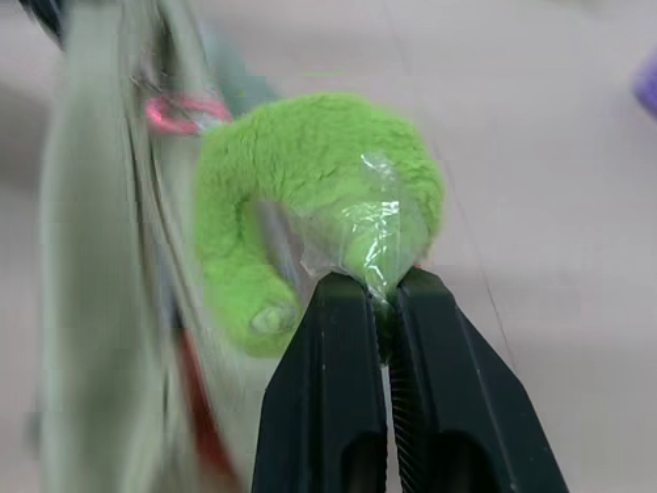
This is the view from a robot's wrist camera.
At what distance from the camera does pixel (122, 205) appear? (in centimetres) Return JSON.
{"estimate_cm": 16.3}
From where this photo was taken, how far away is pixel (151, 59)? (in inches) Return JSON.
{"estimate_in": 7.1}
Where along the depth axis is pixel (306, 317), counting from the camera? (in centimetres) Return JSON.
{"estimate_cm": 7.9}
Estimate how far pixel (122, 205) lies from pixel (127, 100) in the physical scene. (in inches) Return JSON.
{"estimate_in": 1.5}
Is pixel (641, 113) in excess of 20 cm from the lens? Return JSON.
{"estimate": true}
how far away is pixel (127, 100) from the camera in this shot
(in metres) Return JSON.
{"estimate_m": 0.174}
